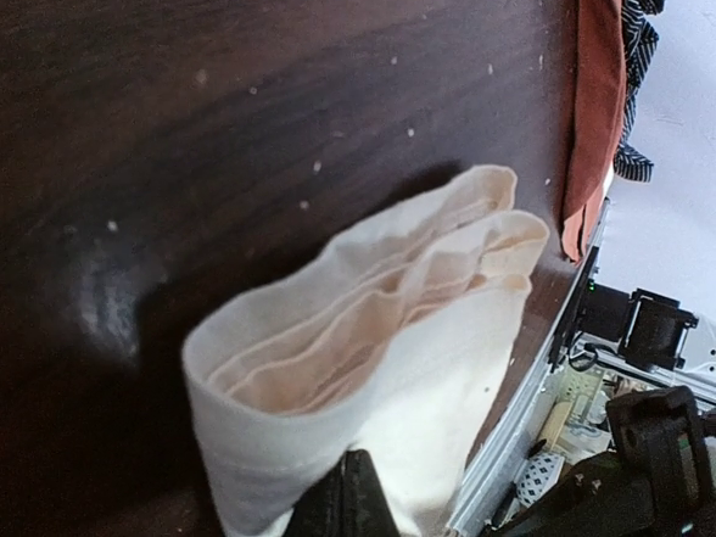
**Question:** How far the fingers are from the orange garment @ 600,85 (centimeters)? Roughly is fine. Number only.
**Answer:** 25

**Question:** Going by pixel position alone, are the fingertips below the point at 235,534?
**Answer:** no

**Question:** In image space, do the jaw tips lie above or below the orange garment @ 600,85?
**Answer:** below

